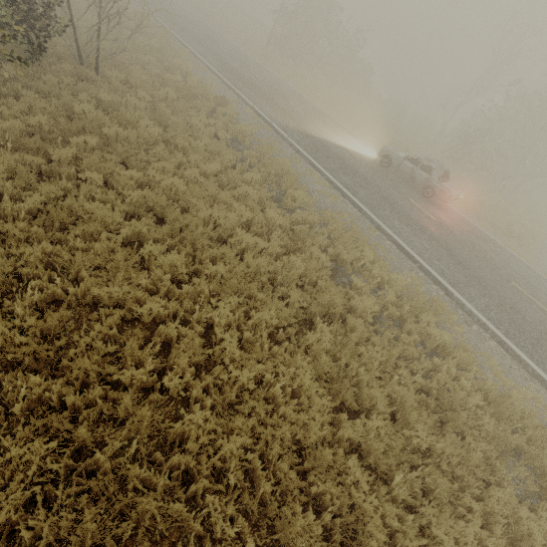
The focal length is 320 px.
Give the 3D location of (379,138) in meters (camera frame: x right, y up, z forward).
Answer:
(7.27, 9.33, 21.57)

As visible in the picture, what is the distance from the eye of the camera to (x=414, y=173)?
48.9 ft

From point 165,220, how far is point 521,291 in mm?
11807

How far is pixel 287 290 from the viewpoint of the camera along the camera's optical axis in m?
6.98

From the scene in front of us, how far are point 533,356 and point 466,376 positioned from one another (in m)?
3.23

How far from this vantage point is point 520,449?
6.18m

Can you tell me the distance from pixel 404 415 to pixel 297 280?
3.19m

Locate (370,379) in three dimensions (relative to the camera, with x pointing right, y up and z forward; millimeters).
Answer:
(1767, -1916, 5989)

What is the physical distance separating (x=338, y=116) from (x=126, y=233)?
2076cm

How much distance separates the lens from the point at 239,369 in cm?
507

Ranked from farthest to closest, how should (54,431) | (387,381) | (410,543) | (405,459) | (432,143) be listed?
(432,143), (387,381), (405,459), (410,543), (54,431)

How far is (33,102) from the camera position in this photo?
8.24 meters

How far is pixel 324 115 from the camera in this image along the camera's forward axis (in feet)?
65.7

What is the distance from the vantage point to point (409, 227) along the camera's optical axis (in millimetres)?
11605

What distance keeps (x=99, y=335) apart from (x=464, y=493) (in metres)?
6.06

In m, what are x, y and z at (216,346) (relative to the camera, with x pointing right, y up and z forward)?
(-0.93, -1.17, 5.26)

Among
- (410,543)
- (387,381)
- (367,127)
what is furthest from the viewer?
(367,127)

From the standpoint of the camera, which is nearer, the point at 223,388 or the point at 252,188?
the point at 223,388

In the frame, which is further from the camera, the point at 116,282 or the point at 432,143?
the point at 432,143

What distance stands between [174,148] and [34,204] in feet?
16.8

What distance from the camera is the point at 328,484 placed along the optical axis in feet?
13.8

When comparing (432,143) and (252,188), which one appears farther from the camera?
(432,143)
